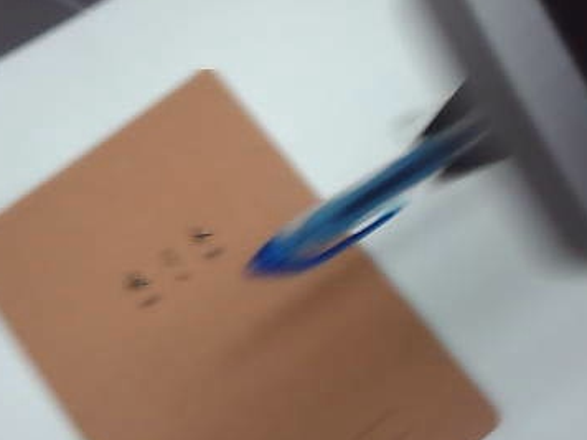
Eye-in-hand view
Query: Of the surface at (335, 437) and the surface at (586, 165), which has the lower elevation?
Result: The surface at (335, 437) is lower.
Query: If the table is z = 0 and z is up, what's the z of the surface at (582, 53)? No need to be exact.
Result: Its height is 29 cm.
